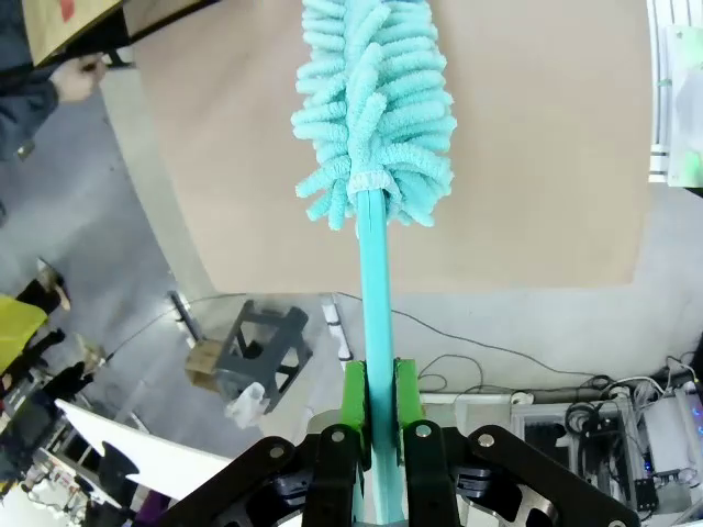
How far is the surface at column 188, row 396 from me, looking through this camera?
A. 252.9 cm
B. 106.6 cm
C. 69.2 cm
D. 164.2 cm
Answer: A.
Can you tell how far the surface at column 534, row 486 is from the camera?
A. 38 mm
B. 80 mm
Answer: B.
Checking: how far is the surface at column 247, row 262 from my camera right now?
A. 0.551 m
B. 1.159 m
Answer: A.
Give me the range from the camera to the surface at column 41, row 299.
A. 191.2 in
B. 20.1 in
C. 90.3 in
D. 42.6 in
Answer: C.
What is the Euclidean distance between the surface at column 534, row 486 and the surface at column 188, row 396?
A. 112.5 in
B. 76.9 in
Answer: A.
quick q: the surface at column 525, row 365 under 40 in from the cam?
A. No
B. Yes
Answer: A.
